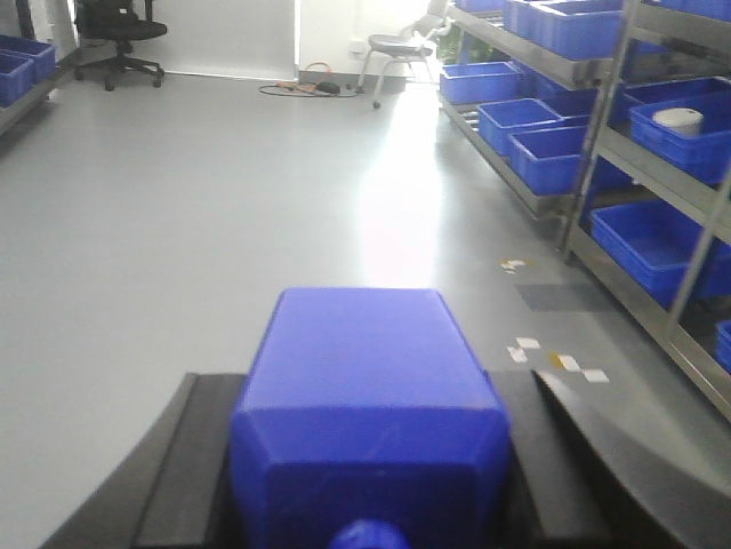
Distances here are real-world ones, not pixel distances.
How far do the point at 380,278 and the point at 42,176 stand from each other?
1.653 meters

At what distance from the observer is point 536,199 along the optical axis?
225.6 cm

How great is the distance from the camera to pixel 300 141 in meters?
3.280

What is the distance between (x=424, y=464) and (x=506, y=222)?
258.7 cm

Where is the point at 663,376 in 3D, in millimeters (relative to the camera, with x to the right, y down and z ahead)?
(915, 371, 1726)

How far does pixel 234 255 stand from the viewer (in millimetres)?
2166

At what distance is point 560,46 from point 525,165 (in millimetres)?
461

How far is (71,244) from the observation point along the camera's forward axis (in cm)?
211.2

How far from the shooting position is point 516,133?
2.483m

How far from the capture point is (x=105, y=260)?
203.3 centimetres

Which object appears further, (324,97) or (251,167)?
(324,97)

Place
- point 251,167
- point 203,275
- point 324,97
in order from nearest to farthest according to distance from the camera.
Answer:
point 203,275 → point 251,167 → point 324,97

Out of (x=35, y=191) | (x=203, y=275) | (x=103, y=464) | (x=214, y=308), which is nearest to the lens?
(x=103, y=464)

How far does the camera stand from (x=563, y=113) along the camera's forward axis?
2.900 meters

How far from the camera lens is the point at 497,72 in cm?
353.4

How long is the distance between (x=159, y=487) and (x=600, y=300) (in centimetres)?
219.1

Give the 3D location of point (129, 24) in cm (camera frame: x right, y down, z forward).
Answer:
(-154.5, -153.6, 381.0)

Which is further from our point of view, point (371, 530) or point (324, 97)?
point (324, 97)

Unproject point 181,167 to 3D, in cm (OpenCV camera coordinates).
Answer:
(-89.6, -43.4, 282.1)

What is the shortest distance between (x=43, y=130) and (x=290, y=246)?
176.9 centimetres

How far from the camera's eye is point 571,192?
2.256 meters

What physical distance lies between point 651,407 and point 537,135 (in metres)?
1.298

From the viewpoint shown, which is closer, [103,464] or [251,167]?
[103,464]
